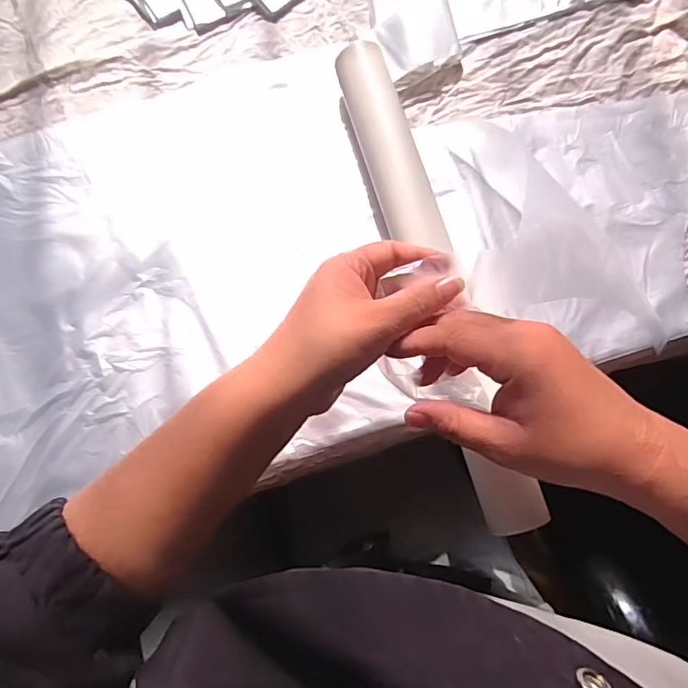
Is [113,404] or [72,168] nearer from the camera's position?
[113,404]

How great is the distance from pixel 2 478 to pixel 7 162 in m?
0.25

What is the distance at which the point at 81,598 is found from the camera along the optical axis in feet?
0.71

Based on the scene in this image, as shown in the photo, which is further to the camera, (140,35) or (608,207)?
(140,35)

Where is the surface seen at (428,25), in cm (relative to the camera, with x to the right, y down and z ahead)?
(7.0, -26.1, 41.8)

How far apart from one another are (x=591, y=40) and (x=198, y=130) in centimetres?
33.3

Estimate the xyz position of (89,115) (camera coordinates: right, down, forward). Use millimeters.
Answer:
(-207, -187, 419)

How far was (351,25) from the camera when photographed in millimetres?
430

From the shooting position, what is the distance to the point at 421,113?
1.357ft

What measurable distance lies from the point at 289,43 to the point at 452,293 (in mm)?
292

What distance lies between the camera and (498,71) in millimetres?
416

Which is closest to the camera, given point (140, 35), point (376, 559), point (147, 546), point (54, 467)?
point (147, 546)

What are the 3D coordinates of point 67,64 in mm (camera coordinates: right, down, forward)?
(-228, -231, 424)

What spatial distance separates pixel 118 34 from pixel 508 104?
33.3 centimetres

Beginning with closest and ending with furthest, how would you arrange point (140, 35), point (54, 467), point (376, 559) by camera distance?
point (54, 467) < point (376, 559) < point (140, 35)

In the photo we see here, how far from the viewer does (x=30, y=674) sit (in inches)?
7.66

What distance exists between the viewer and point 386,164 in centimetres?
36.6

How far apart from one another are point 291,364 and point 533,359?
0.371 feet

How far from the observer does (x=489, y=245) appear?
37.9 centimetres

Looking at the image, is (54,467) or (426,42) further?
(426,42)

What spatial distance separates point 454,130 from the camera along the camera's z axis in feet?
1.34

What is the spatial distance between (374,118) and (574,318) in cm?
20.8

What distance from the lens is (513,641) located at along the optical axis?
15.9 centimetres
